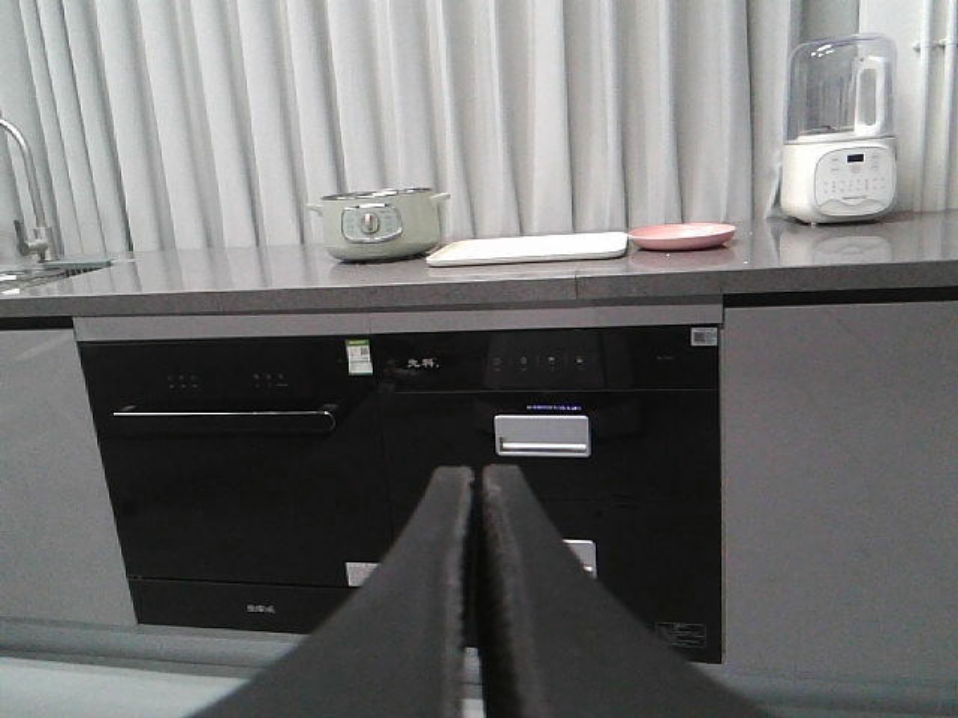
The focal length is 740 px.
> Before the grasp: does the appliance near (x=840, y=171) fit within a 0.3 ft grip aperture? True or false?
false
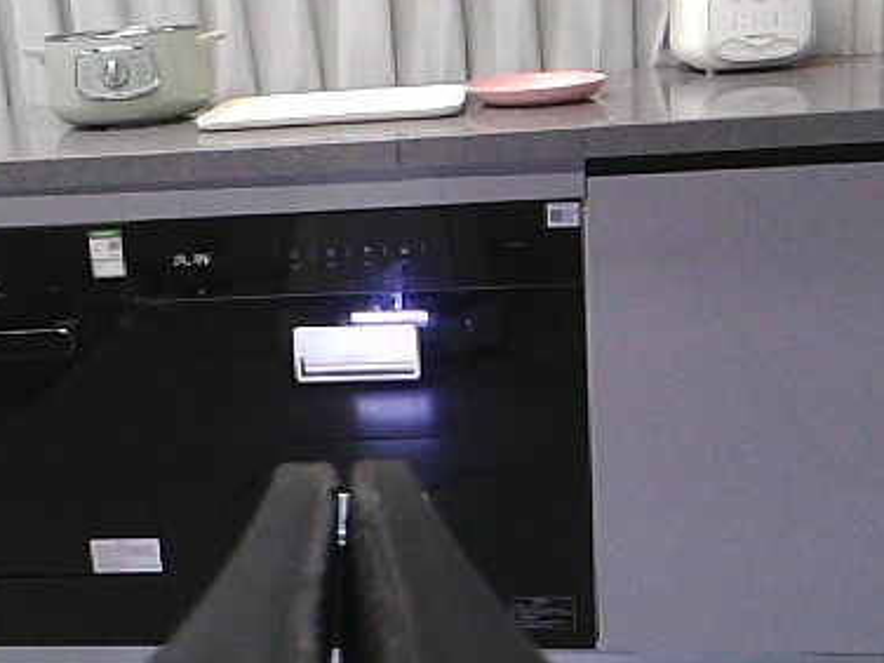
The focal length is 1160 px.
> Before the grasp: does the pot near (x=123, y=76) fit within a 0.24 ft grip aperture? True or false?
false
